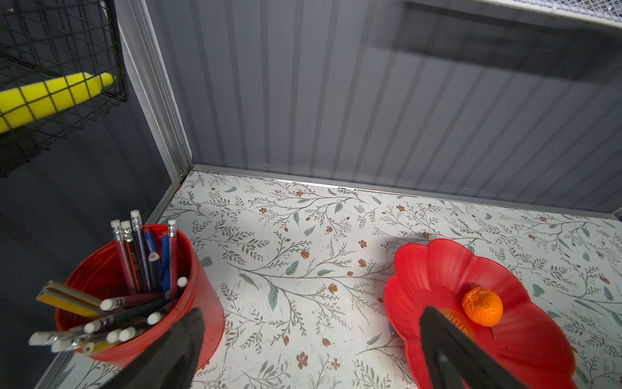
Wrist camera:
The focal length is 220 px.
closer one (the spot at (364,214), the spot at (100,173)) ... The spot at (100,173)
which farther the spot at (184,134) or the spot at (473,64) ... The spot at (184,134)
the spot at (312,305) distance to camera ... 342 millimetres
distance between the spot at (364,214) and the spot at (516,303) ... 276 millimetres
the spot at (365,103) camera distance ... 444 millimetres
the spot at (516,303) distance from lens ... 343 millimetres
